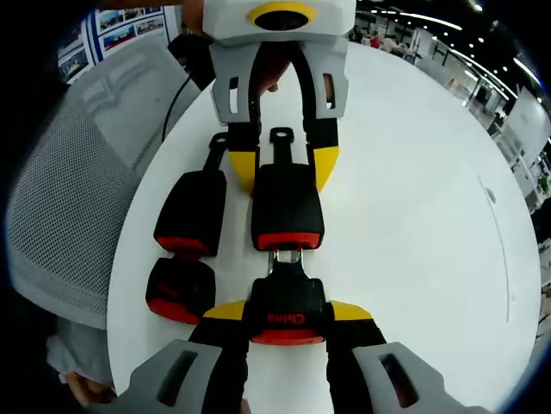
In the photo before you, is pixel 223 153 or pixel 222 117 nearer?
pixel 222 117

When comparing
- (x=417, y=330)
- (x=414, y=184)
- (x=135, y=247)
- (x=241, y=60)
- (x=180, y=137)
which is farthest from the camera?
(x=180, y=137)

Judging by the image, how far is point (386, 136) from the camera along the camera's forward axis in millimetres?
226

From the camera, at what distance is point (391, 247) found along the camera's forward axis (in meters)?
0.150

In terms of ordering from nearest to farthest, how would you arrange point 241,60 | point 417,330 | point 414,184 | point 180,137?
point 241,60
point 417,330
point 414,184
point 180,137

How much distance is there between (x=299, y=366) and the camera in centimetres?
10.5

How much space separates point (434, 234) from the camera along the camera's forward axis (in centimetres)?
15.4

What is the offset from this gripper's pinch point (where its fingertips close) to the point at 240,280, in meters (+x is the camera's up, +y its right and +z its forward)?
(0.009, -0.036, 0.012)

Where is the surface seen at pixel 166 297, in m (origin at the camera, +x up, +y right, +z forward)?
(-0.058, -0.080, 0.100)

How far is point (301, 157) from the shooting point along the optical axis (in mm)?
198

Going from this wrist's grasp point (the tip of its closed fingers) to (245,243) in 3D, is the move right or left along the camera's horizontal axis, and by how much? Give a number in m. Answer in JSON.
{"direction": "left", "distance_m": 0.034}

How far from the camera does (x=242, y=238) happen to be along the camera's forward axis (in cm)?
15.4

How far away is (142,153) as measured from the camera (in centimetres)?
137.2

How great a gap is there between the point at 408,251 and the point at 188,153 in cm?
27.8

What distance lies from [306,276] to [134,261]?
6.65 inches

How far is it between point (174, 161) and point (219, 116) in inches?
4.84

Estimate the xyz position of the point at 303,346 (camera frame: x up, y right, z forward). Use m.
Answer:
(-0.101, 0.017, 0.113)

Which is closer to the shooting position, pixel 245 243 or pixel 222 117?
pixel 222 117

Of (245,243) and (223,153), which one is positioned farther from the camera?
(223,153)

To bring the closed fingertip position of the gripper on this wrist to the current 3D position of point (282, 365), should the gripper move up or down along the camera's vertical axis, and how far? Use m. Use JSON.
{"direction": "down", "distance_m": 0.054}

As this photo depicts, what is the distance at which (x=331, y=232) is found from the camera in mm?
157

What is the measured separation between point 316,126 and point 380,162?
12.2cm

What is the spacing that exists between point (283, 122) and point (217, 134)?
91mm

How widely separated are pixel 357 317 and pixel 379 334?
17 millimetres

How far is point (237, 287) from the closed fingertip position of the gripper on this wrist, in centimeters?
4.0

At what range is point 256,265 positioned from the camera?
0.144m

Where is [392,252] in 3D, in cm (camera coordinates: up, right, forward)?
(-3.6, 10.5, 14.7)
